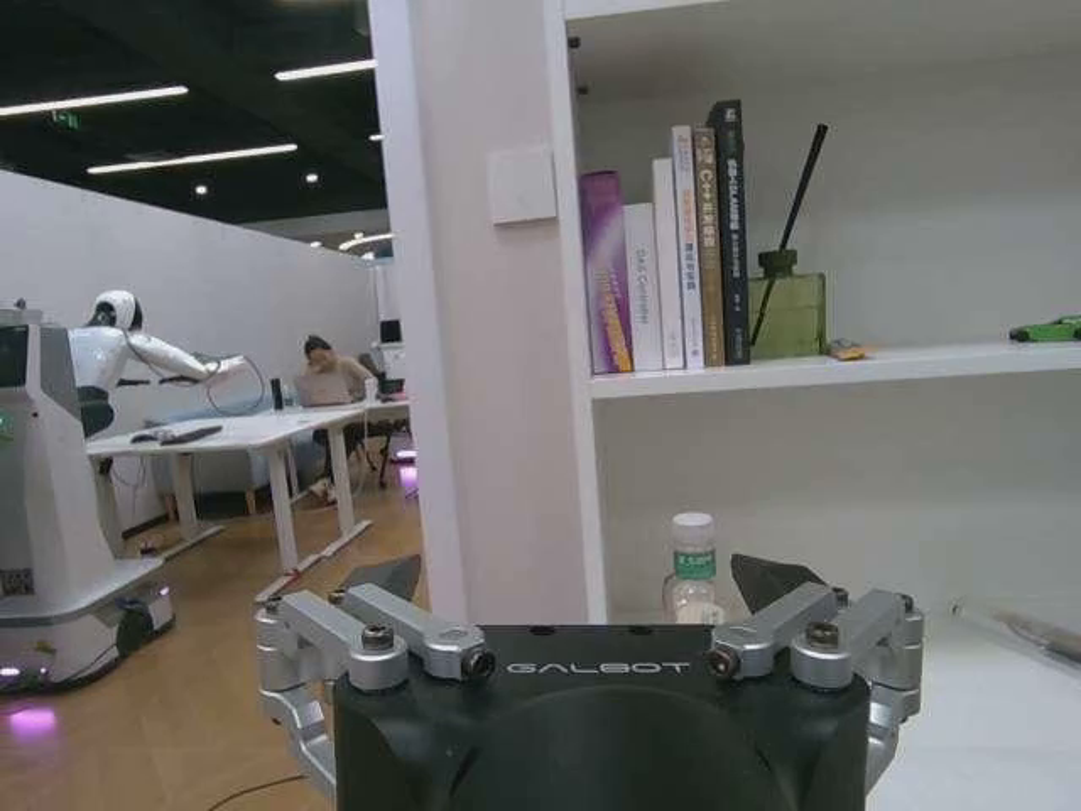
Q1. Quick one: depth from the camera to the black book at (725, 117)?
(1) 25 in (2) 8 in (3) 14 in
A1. 1

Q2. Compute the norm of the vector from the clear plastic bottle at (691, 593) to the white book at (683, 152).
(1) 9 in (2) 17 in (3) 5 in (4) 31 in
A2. 2

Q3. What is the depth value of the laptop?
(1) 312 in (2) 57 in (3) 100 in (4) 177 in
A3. 4

